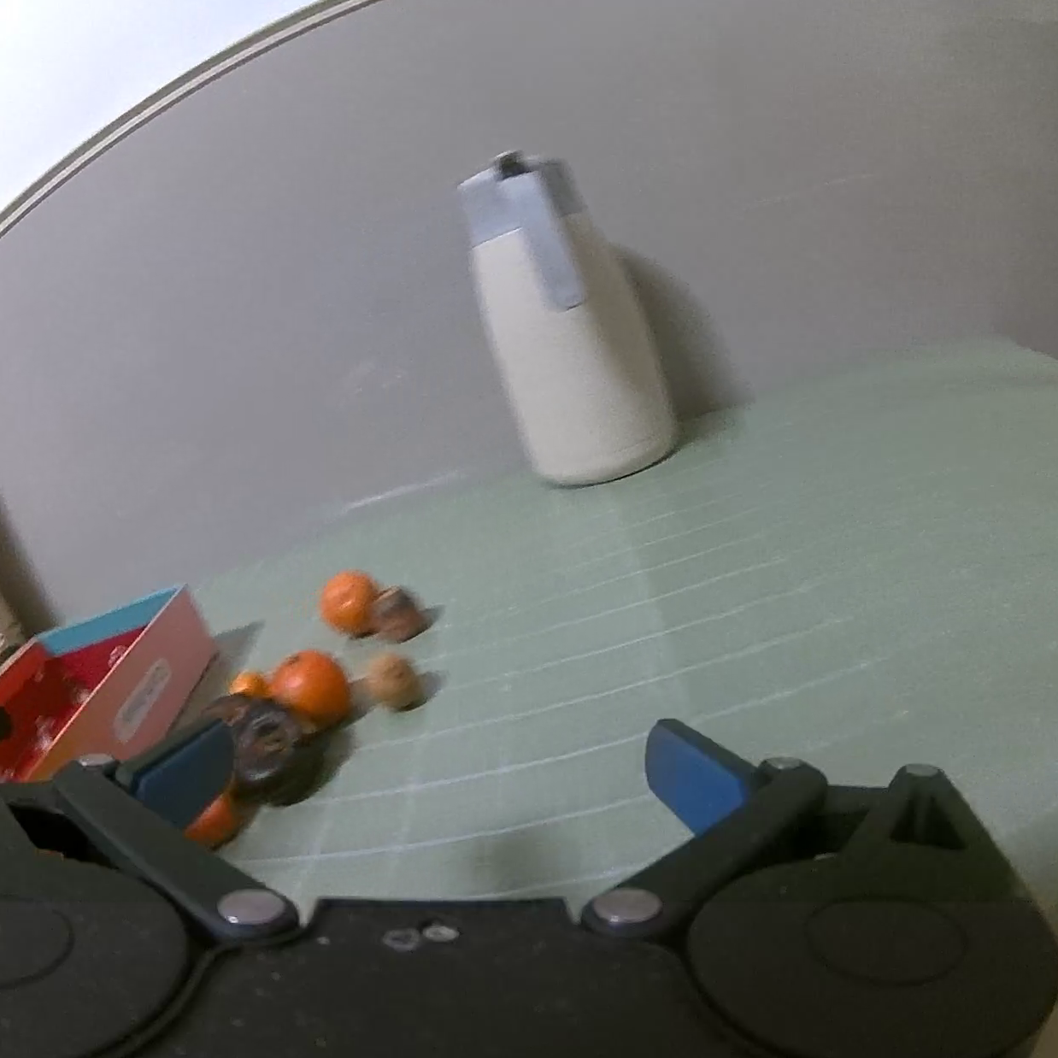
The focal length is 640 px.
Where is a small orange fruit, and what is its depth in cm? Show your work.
Position in the image: (345, 600)
Opposite edges: (342, 631), (352, 571)
Size in pixels = sqrt((352 - 342)^2 + (631 - 571)^2) = 61 px
Real size: about 3.8 cm
Distance = focal length * real size / size in pixels = 640 * 3.8 / 61 = 39.9 cm
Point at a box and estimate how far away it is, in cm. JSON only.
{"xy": [108, 681], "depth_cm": 33.0}
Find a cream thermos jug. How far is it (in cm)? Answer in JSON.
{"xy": [568, 330], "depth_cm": 44.6}
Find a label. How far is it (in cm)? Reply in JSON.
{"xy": [155, 681], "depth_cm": 37.9}
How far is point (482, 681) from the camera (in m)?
0.307
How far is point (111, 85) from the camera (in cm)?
52.3
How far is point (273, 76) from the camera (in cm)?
50.1
